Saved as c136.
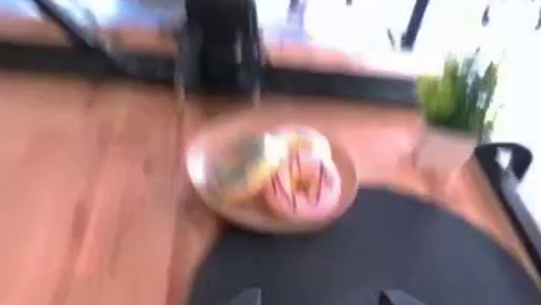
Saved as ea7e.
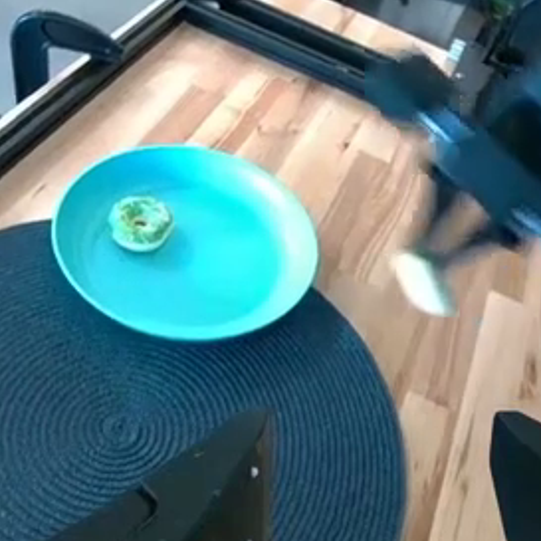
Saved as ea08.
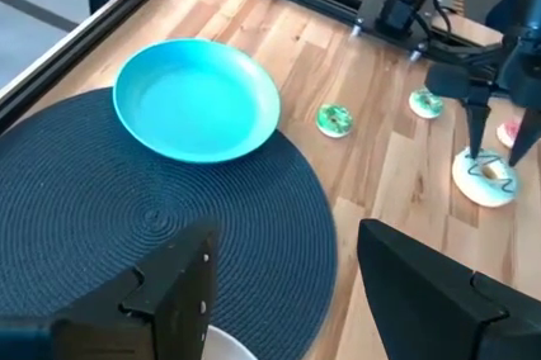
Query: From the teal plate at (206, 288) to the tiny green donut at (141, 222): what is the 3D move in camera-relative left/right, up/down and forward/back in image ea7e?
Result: left: 5.3cm / up: 5.2cm / forward: 0.4cm
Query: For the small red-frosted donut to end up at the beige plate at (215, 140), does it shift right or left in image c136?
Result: left
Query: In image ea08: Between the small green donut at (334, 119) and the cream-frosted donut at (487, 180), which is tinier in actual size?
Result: the small green donut
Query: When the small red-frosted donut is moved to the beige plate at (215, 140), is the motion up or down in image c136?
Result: up
